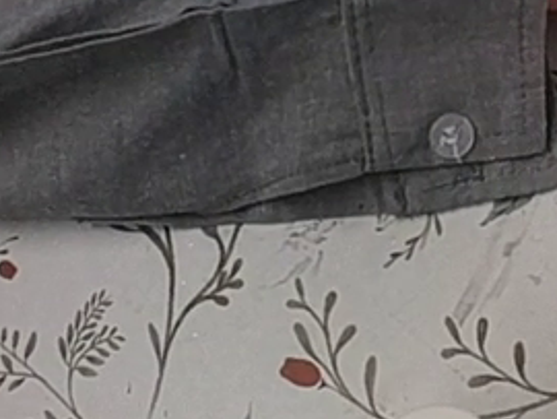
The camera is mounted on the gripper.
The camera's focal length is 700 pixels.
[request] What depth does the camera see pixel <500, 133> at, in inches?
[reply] 6.9
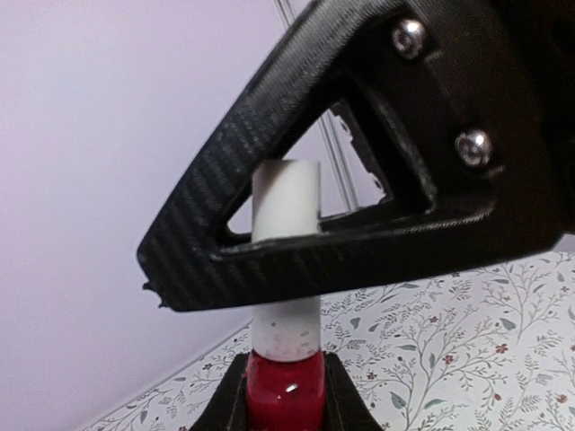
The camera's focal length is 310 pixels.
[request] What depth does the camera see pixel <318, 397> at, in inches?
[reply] 2.6
